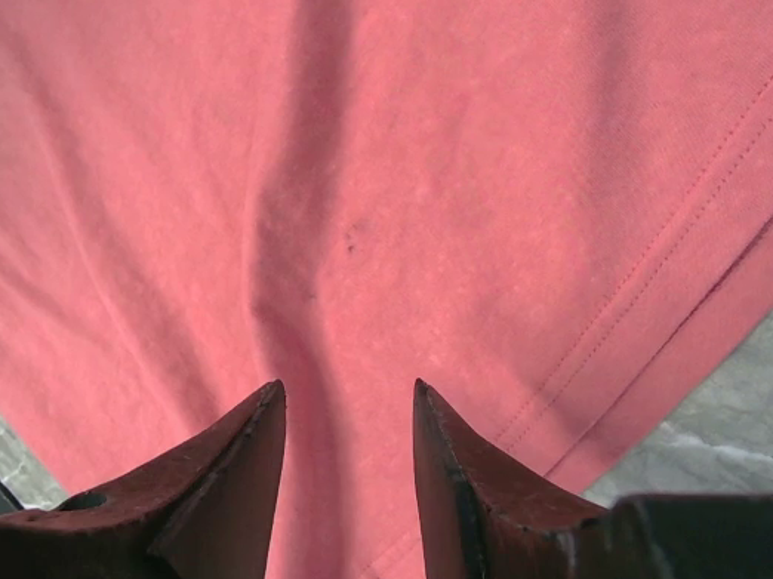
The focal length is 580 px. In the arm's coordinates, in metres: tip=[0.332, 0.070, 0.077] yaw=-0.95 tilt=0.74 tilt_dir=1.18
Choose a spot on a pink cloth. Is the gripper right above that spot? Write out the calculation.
Pink cloth: pixel (172, 191)
Going straight down, the gripper lands at: (434, 335)
Offset right in the image ≈ -0.116 m
Offset up in the image ≈ 0.048 m
Image right, in the arm's axes = (cos(yaw), sin(yaw)) = (cos(-0.95), sin(-0.95)) = (0.582, -0.813)
Image up, in the arm's axes = (-sin(yaw), cos(yaw)) = (0.813, 0.582)
Move = offset right · image right + offset up · image up = -0.116 · (0.582, -0.813) + 0.048 · (0.813, 0.582) = (-0.028, 0.122) m
New position = tip + move = (0.332, 0.070) + (-0.028, 0.122) = (0.304, 0.192) m
Length of the move = √((-0.028)² + 0.122²) = 0.125 m
Lined up (within 0.02 m)? 0.125 ≥ 0.02, so no
